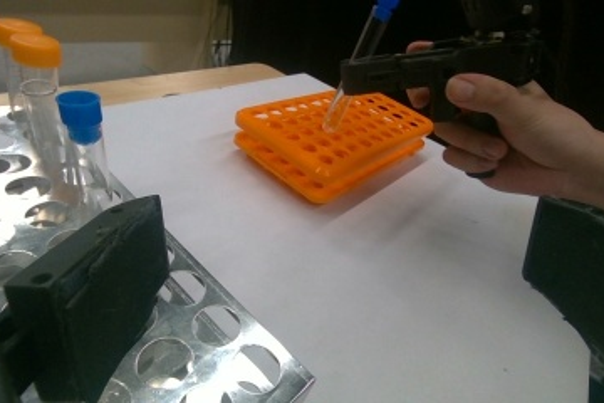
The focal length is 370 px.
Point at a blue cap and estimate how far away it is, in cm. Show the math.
Location: (78, 103)
Edges: (78, 91), (78, 141)
Apparent size = 141 − 91 = 50 px
True size ≈ 2.2 cm
Distance from the camera = focal length × true size ÷ apparent size = 370 × 2.2 ÷ 50 = 16.3 cm
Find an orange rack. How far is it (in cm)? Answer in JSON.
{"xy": [322, 162], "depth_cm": 32.0}
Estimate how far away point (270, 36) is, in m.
1.42
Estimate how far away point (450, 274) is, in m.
0.32
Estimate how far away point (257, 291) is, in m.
0.26
